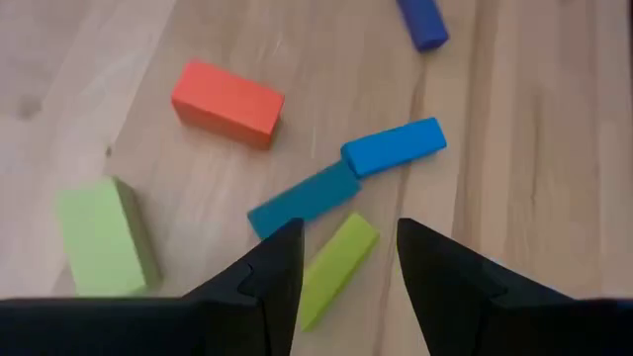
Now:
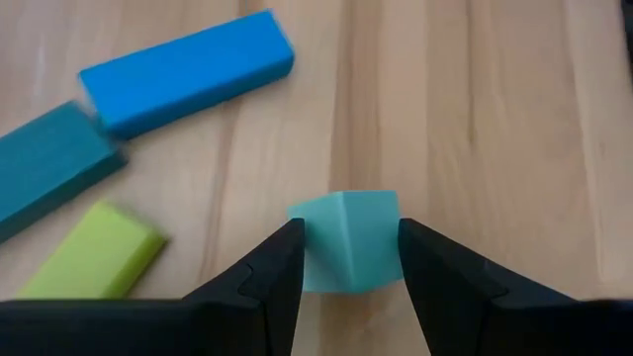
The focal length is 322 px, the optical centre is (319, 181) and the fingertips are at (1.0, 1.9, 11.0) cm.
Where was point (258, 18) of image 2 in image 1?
[429, 122]
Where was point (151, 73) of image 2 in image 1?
[379, 148]
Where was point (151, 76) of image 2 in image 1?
[379, 150]
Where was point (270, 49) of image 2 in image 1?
[434, 141]
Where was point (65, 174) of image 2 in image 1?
[340, 195]
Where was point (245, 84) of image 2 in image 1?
[417, 156]
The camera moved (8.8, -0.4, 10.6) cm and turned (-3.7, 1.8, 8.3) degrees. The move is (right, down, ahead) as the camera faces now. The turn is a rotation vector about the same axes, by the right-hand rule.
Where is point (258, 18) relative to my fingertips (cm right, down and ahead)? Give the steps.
In image 1: (429, 122)
Lens distortion: small
With the camera's turn undone = (429, 122) rotated by (3.7, -1.8, -8.3) degrees = (408, 86)
Parallax in x = 408 - 258 = 150 px
Pixels from centre = 408 - 319 = 89 px
Depth = (focal length * move right - pixels from centre * move ahead) / parallax = (322 * 8.8 - 89 * 10.6) / 150 = (2833.6 - 943.4) / 150 = 1890.2 / 150 = 12.6 cm
Right of the camera = (x - centre x) * depth / focal length = (258 - 319) * 12.6 / 322 = -2.4 cm
Down from the camera = (y - centre y) * depth / focal length = (18 - 181) * 12.6 / 322 = -6.4 cm
Offset = (right, down, depth) - fingertips = (-2.4, -6.4, 12.6) - (1.0, 1.9, 11.0) = (-3.4, -8.3, 1.6) cm
Between the fingers? no
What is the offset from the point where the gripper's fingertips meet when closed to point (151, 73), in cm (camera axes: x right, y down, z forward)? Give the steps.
In image 1: (379, 148)
Lens distortion: small
With the camera's turn undone = (379, 148) rotated by (3.7, -1.8, -8.3) degrees = (362, 119)
Parallax in x = 362 - 151 = 211 px
Pixels from centre = 362 - 319 = 43 px
Depth = (focal length * move right - pixels from centre * move ahead) / parallax = (322 * 8.8 - 43 * 10.6) / 211 = (2833.6 - 455.8) / 211 = 2377.8 / 211 = 11.3 cm
Right of the camera = (x - centre x) * depth / focal length = (151 - 319) * 11.3 / 322 = -5.9 cm
Down from the camera = (y - centre y) * depth / focal length = (73 - 181) * 11.3 / 322 = -3.8 cm
Offset = (right, down, depth) - fingertips = (-5.9, -3.8, 11.3) - (1.0, 1.9, 11.0) = (-6.9, -5.7, 0.3) cm
Between the fingers? no
